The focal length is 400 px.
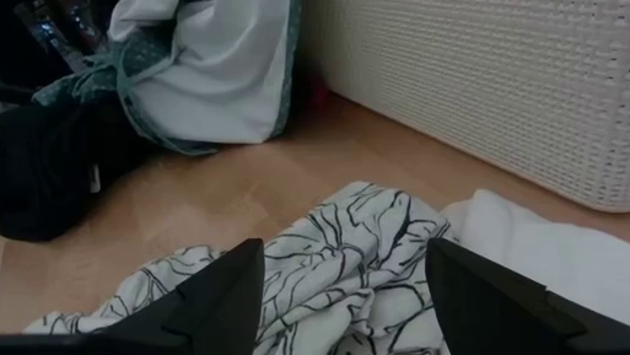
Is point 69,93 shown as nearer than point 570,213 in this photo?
No

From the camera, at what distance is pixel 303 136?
345mm

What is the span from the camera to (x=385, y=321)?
15.3 cm

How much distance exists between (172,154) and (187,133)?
0.156 ft

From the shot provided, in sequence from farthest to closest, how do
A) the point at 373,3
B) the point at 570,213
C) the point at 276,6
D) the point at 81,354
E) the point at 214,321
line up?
the point at 276,6
the point at 373,3
the point at 570,213
the point at 214,321
the point at 81,354

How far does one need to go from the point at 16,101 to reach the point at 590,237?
0.652m

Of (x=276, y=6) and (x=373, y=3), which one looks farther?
(x=276, y=6)

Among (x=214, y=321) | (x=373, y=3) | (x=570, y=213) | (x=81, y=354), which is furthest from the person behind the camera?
(x=373, y=3)

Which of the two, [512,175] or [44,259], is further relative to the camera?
[44,259]

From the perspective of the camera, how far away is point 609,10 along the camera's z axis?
0.138 m

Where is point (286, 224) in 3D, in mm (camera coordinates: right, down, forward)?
(-19, 31, 269)

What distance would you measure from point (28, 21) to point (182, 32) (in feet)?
2.584

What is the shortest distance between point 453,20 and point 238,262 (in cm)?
17.2

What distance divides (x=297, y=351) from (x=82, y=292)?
0.217 metres

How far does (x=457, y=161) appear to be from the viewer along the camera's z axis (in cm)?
26.0

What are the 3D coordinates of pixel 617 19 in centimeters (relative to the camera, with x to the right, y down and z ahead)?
(10.3, -5.4, 13.8)

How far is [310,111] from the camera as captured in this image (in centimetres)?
37.4

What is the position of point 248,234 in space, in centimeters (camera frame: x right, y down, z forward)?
(-4.6, 3.9, 27.4)

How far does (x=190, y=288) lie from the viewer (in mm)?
74

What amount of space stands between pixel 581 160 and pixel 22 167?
0.430 metres

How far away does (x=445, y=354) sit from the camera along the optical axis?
0.497 ft

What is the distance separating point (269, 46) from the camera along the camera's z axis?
321mm

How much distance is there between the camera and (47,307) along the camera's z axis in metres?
0.286
